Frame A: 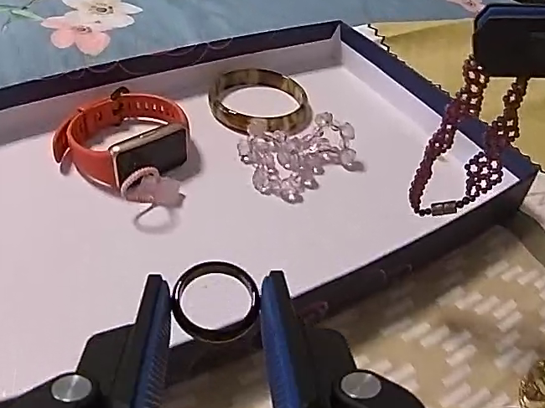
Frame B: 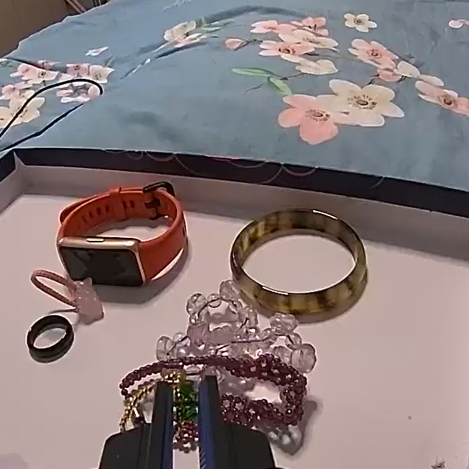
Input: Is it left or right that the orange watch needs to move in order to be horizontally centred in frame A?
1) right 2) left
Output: 1
